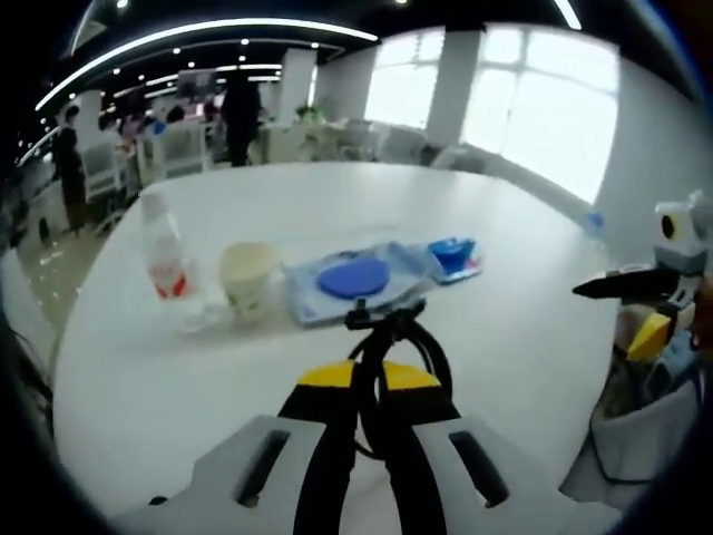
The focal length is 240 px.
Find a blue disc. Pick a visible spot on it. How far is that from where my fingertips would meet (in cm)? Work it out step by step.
Where the fingertips would meet: at (361, 353), depth ≈ 12.4 cm
Blue disc: at (354, 279), depth ≈ 34.0 cm
Forward = object depth − fingertip depth = 34.0 − 12.4 = 21.6 cm
Right of the fingertips ≈ -1.3 cm
Down from the fingertips ≈ -2.5 cm
Straight-line distance = √(forward² + right² + down²) = √(21.6² + (-1.3)² + (-2.5)²) = 21.8 cm
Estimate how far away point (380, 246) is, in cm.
40.1
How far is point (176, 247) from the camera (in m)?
0.174
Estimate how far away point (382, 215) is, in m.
0.578
